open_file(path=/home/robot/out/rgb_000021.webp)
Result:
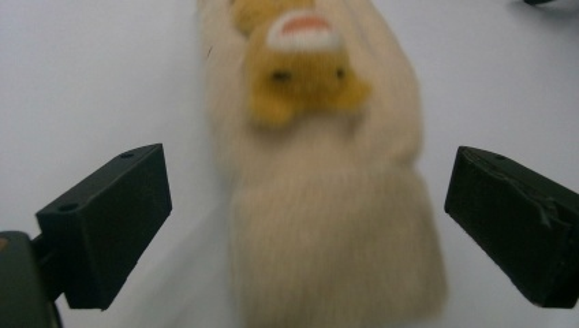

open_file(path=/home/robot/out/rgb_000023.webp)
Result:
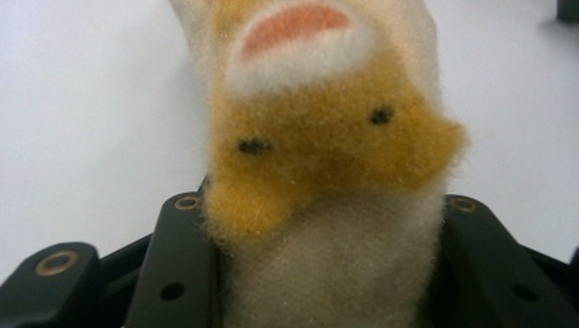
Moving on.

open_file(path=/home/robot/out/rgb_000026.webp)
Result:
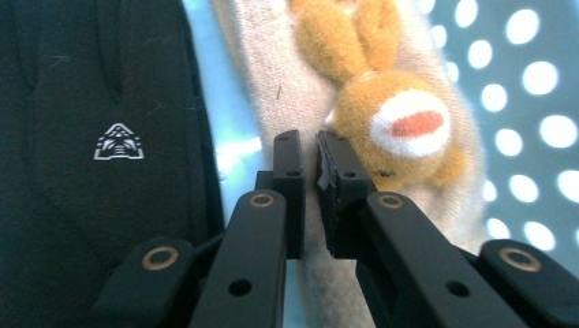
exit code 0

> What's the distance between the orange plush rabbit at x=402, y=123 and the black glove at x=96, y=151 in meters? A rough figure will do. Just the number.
0.10
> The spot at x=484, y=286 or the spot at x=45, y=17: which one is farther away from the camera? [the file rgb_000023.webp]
spot at x=45, y=17
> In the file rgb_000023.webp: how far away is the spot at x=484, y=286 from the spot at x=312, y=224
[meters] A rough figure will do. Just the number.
0.03
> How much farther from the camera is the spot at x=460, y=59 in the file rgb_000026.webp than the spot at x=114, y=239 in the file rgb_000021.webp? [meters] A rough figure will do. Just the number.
0.04
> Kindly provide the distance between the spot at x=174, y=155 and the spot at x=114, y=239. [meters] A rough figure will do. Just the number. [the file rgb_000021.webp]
0.08
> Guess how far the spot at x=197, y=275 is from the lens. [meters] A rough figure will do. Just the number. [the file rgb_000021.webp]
0.13
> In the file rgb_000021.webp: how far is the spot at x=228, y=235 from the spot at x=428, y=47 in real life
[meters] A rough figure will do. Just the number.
0.16
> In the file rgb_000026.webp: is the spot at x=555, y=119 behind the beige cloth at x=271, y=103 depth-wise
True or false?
False
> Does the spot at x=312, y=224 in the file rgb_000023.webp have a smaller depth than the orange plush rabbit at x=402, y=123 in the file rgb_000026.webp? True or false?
True
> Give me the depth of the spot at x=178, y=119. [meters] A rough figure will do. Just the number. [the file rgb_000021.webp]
0.15
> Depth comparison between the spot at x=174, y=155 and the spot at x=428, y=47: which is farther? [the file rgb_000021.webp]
spot at x=428, y=47
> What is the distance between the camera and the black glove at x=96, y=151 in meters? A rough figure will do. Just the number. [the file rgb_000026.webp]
0.10
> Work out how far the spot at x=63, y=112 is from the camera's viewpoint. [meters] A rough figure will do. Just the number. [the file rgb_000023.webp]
0.15
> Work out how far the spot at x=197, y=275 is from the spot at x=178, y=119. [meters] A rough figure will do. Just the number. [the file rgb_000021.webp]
0.08
